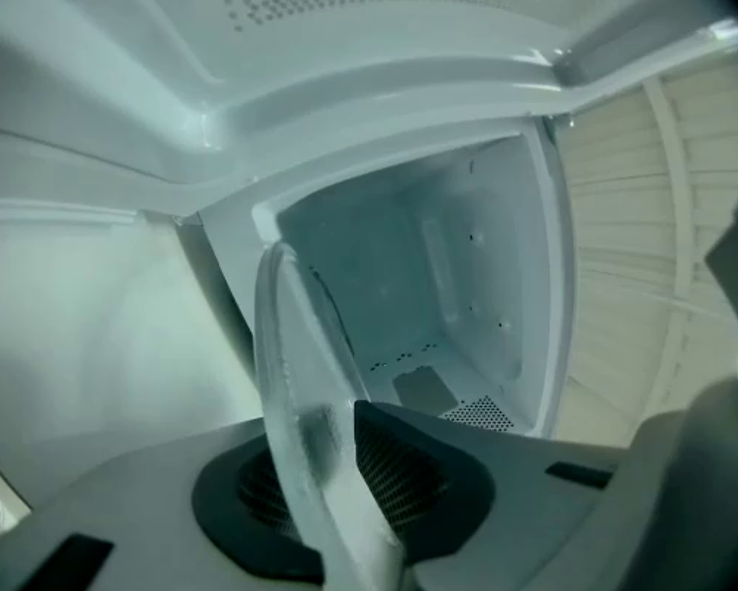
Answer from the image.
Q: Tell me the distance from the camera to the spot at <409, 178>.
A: 0.266 m
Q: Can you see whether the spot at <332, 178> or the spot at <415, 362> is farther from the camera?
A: the spot at <415, 362>
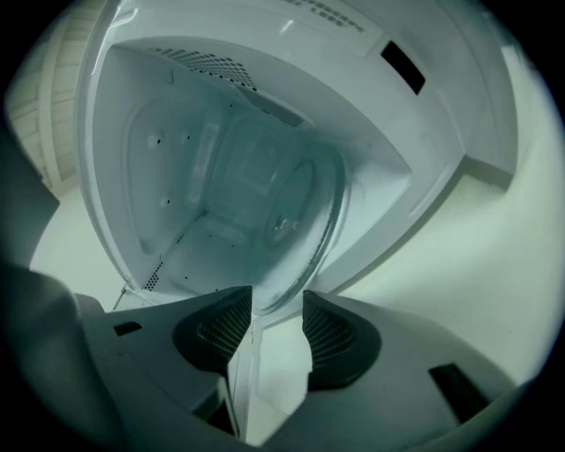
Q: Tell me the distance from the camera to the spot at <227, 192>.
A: 0.321 m
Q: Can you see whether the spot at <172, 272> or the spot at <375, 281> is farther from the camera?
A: the spot at <172, 272>
